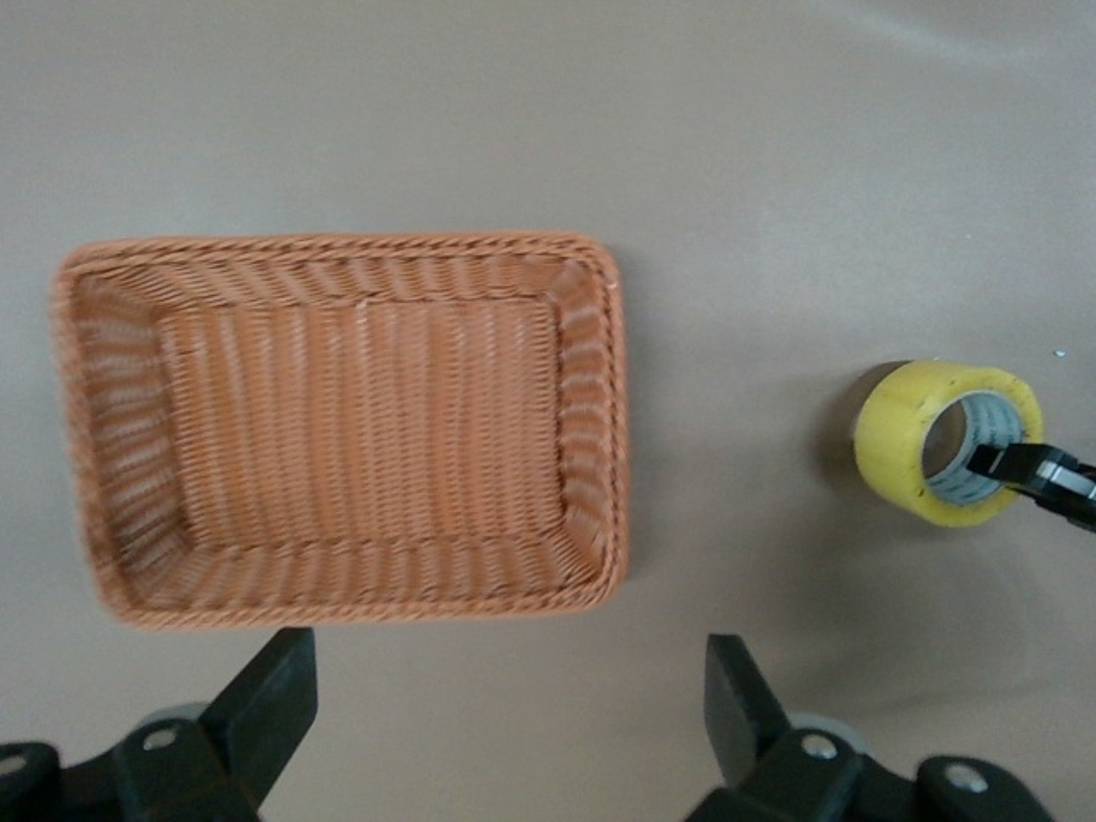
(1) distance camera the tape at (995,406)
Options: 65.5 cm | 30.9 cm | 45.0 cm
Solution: 45.0 cm
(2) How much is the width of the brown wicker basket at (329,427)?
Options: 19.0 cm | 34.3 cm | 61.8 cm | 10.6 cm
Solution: 34.3 cm
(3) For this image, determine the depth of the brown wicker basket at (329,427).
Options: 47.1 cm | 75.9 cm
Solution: 47.1 cm
